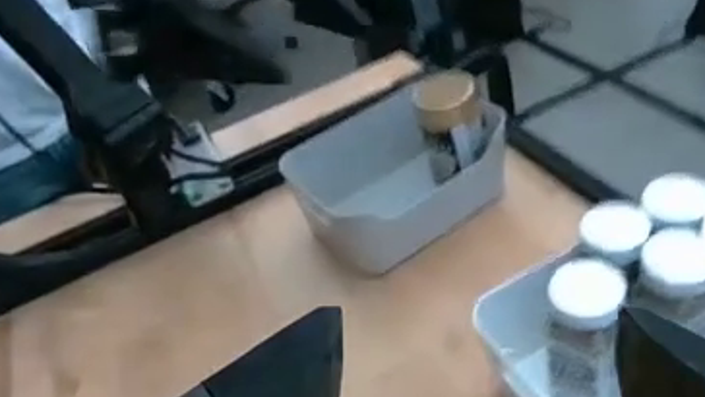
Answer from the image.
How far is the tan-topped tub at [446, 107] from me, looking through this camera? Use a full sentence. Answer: The camera depth at the tan-topped tub at [446, 107] is 0.553 meters.
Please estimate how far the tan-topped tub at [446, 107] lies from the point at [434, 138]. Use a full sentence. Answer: The distance separating the tan-topped tub at [446, 107] and the point at [434, 138] is roughly 0.034 meters.
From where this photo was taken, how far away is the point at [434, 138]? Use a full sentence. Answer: From where the picture was taken, the point at [434, 138] is about 0.575 meters away.
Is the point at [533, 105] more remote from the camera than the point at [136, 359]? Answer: Yes
